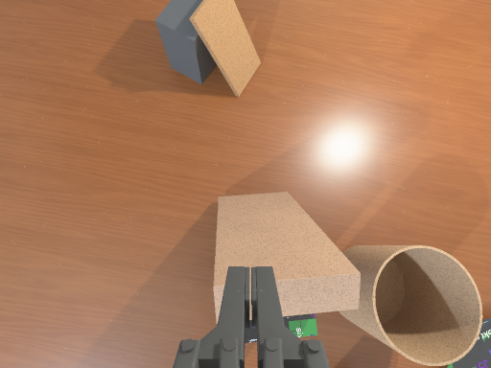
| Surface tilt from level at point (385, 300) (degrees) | 0° |
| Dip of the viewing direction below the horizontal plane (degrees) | 77° |
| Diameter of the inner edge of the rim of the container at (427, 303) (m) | 0.119 m |
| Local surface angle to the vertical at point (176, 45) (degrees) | 0° |
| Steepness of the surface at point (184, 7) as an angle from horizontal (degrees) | 0° |
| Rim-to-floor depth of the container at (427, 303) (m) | 0.135 m |
